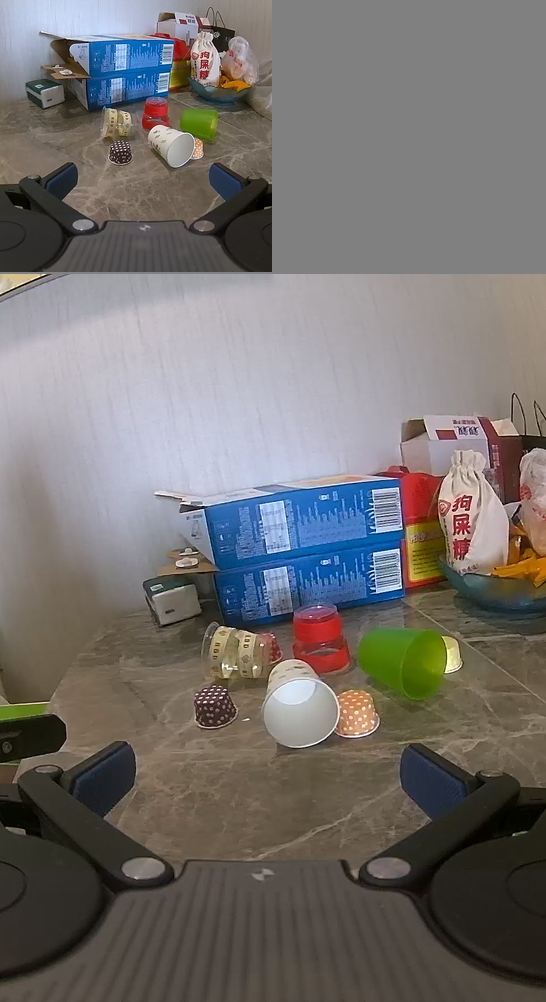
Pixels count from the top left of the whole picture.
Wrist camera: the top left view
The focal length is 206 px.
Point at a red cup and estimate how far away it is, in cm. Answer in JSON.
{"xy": [155, 113], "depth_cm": 49.0}
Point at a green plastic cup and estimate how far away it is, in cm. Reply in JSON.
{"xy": [199, 123], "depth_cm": 46.2}
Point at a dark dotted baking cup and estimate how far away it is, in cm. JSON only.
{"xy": [120, 153], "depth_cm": 38.8}
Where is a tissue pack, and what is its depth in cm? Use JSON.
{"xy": [44, 93], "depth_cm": 58.8}
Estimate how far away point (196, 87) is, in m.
0.682
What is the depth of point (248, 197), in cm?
7.2
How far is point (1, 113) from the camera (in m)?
0.563
